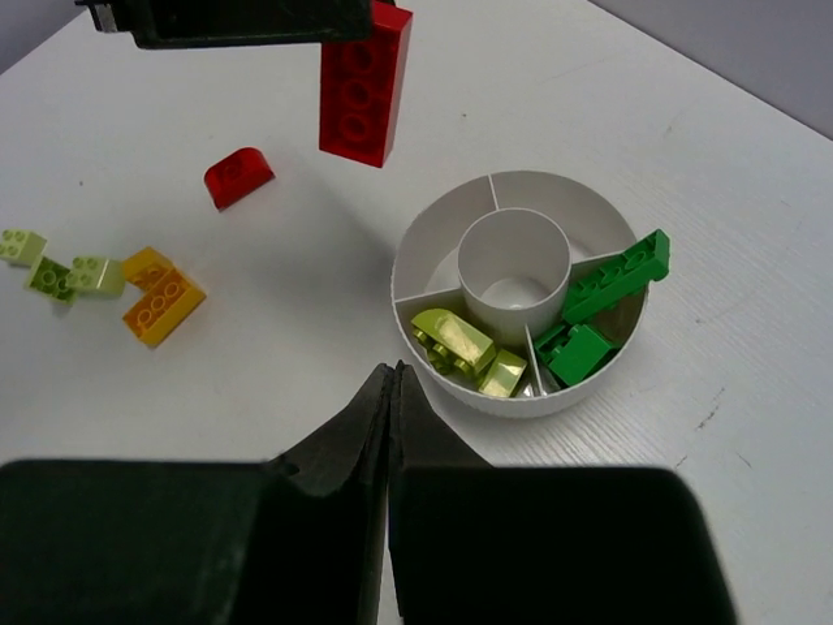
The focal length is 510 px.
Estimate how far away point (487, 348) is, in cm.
29.1
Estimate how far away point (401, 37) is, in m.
0.197
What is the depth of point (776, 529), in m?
0.310
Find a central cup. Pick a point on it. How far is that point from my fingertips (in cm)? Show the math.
Where the fingertips would meet: pixel (395, 376), depth: about 14.9 cm
Central cup: pixel (513, 254), depth: about 33.2 cm
Ahead = object depth - fingertip depth = 33.2 - 14.9 = 18.3 cm
Right of the fingertips: about 6.9 cm
Down from the fingertips: about -5.9 cm
Straight-line distance = sqrt(ahead^2 + right^2 + down^2) = sqrt(18.3^2 + 6.9^2 + (-5.9)^2) = 20.4 cm
